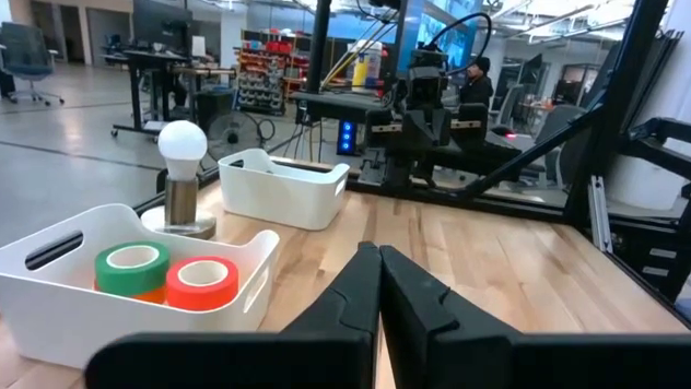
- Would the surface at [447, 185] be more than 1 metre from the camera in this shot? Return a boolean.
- false
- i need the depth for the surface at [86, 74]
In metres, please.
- 4.425 metres
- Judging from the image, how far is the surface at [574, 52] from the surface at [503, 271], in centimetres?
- 323.5 centimetres
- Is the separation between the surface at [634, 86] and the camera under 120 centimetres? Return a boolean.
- true
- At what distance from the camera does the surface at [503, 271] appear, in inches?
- 15.6 inches
